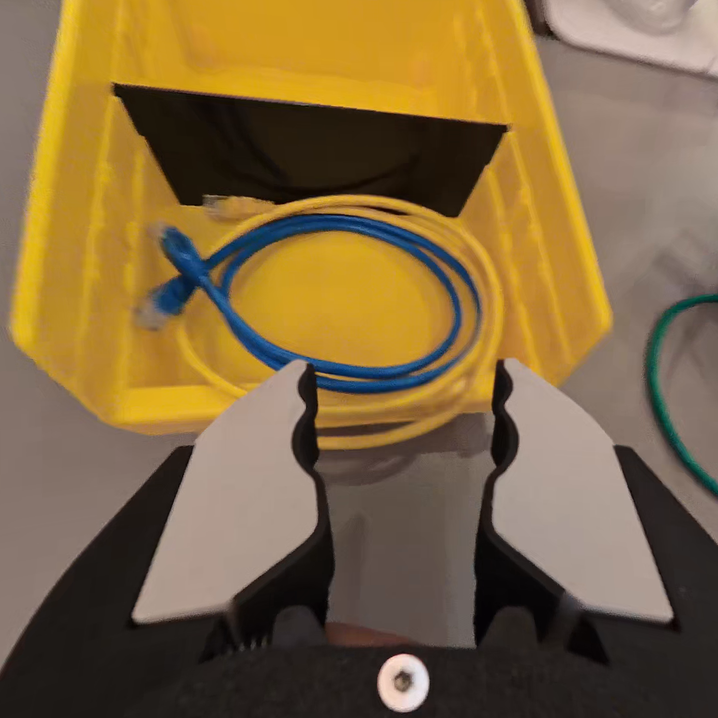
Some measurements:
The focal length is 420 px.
[INFO] farther target (point (189, 119), point (237, 440)): Point (189, 119).
[INFO] point (175, 121) range from camera: 230 mm.
[INFO] Euclidean point (481, 419)–point (523, 210): 121 mm.
[INFO] point (481, 419) distance from viewpoint: 250 mm.
[INFO] point (523, 210) z distance from camera: 220 mm.
[INFO] point (66, 497) depth: 219 mm.
[INFO] distance from point (175, 121) to point (66, 497): 193 mm.
